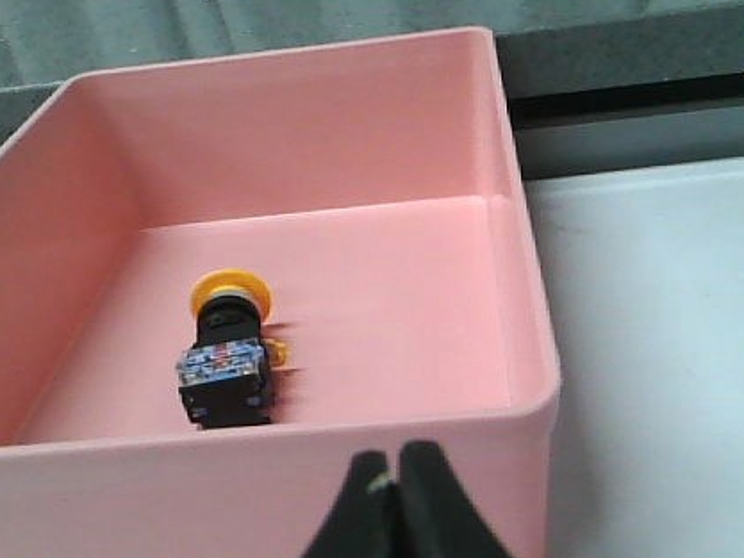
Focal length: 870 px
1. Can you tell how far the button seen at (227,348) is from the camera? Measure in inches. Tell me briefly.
Depth: 14 inches.
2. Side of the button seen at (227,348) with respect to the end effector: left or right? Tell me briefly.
Left.
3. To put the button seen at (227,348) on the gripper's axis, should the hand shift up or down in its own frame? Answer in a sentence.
It's down.
